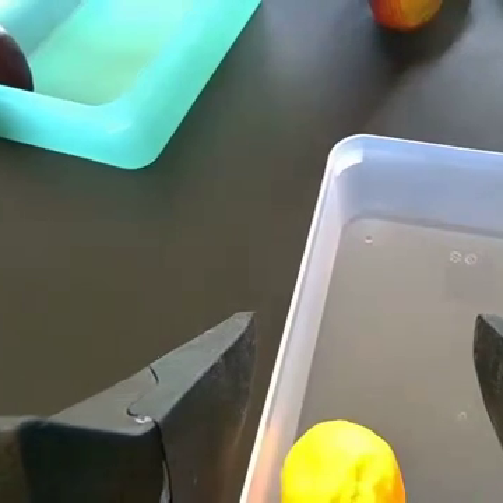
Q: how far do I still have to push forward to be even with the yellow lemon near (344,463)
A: 4.8 centimetres
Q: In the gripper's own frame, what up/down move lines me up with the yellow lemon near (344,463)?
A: down by 8.7 centimetres
